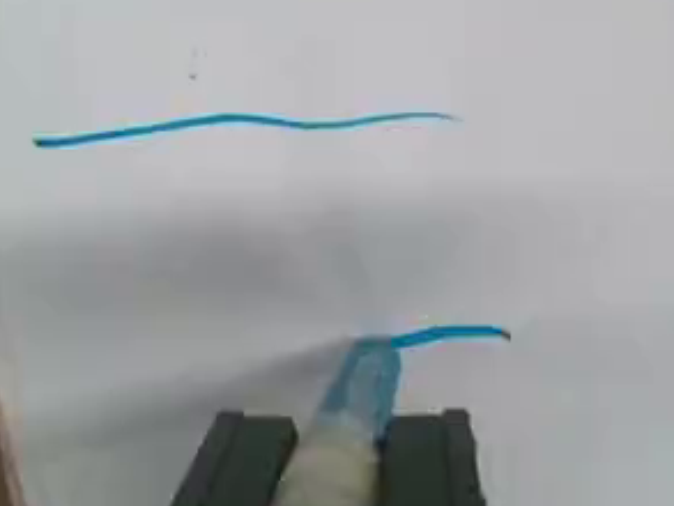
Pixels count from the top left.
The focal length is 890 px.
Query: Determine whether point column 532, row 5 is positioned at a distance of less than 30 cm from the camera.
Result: yes
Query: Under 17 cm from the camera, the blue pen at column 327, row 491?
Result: yes
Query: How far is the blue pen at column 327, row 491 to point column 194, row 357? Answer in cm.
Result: 14.2 cm
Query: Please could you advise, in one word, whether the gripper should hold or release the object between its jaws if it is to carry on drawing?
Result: Hold
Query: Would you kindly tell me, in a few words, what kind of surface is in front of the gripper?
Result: A plain, whitish writing surface
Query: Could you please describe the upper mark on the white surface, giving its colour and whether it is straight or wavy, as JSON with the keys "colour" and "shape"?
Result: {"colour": "blue", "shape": "wavy"}
